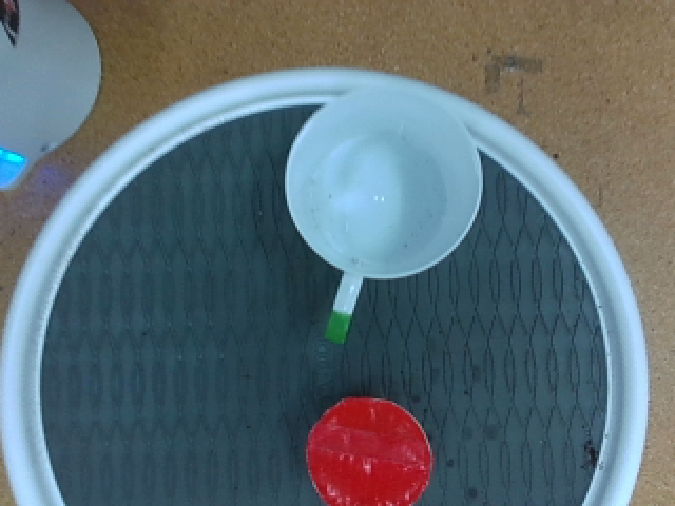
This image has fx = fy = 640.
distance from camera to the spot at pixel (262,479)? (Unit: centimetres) 31.0 cm
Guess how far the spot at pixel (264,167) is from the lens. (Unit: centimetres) 32.1 cm
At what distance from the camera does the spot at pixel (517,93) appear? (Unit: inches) 19.7 in
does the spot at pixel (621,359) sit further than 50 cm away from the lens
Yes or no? No
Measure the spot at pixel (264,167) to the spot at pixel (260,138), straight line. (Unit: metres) 0.015 m
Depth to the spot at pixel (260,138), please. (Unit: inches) 12.7 in
